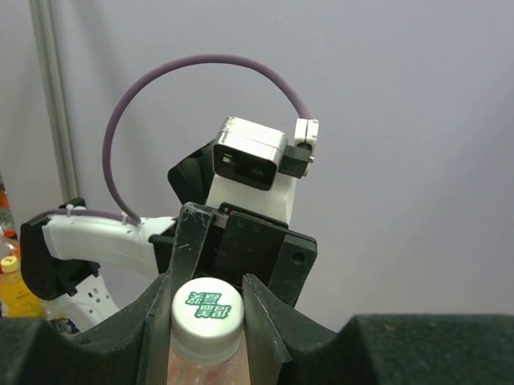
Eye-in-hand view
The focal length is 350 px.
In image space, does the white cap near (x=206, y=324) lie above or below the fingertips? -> below
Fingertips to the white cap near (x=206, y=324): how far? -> 1.3 in
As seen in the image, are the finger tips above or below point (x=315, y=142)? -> below
